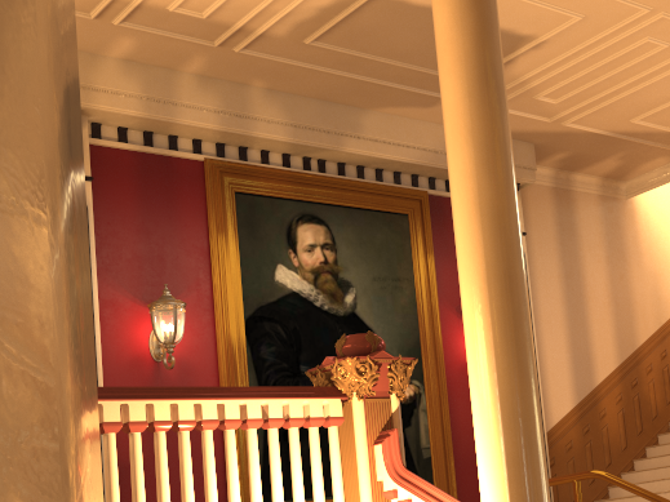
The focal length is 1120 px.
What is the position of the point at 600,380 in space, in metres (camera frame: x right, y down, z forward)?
(3.21, 1.53, 13.20)

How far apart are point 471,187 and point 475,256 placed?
0.36 meters

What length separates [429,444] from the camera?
11.2 m

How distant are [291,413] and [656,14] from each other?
5391 millimetres

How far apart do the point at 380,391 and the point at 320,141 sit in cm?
481

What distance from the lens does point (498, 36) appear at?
6073 millimetres

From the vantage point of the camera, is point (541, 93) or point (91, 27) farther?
point (541, 93)

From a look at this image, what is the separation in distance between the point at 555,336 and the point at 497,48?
7.44 metres

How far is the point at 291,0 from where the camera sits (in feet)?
30.3

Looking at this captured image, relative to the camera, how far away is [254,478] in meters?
6.12

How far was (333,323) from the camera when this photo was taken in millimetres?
11001

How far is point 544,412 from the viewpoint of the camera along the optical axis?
12.6 m

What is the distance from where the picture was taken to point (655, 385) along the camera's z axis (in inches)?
539

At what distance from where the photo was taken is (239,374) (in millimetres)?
10275

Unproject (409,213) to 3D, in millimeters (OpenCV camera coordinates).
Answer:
(784, -390, 11866)

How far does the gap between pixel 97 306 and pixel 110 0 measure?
240 cm

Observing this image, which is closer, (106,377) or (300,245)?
(106,377)

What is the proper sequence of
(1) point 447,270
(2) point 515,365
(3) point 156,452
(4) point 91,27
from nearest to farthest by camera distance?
1. (2) point 515,365
2. (3) point 156,452
3. (4) point 91,27
4. (1) point 447,270

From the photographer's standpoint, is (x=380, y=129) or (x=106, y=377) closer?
(x=106, y=377)

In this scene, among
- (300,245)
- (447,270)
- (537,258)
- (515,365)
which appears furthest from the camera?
(537,258)

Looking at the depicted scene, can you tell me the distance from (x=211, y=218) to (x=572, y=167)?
4.98m

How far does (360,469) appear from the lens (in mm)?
6406

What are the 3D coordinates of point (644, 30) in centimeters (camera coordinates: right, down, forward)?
(273, -198, 1000)
